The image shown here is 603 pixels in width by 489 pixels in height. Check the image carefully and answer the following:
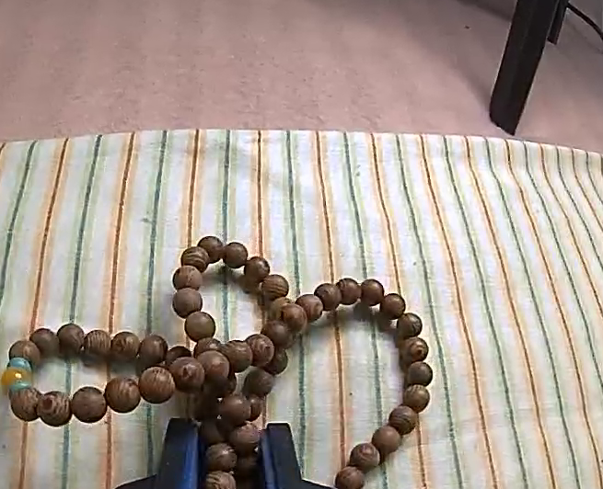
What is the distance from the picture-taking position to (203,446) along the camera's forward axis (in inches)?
4.50

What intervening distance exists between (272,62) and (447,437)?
148mm

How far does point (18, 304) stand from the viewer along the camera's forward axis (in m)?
0.12

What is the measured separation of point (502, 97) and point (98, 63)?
0.17 m

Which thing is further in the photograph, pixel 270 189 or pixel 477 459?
pixel 270 189

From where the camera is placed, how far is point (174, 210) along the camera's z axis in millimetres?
151

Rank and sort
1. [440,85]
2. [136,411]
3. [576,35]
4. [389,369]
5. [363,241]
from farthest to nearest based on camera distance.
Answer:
[576,35] → [440,85] → [363,241] → [389,369] → [136,411]

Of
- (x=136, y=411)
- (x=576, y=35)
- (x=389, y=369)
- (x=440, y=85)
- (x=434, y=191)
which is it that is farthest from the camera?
(x=576, y=35)

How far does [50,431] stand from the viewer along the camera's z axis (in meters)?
0.11

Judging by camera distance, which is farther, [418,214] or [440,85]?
[440,85]

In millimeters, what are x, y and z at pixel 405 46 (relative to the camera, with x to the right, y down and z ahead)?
(49, -90, 246)

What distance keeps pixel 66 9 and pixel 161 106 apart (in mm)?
77

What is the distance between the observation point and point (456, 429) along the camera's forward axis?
0.433 feet

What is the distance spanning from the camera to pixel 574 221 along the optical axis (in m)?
0.19

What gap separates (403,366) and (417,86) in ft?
0.43

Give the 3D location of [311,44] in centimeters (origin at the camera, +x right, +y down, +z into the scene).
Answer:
(0.6, -8.3, 22.5)

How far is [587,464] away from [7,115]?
0.669 ft

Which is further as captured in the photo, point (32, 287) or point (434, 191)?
point (434, 191)

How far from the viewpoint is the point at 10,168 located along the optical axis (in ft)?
0.48

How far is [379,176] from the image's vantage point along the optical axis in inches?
6.99

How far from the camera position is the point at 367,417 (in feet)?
0.42

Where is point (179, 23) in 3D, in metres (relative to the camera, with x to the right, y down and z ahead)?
(-0.047, -0.091, 0.215)

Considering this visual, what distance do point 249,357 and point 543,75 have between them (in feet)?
0.77
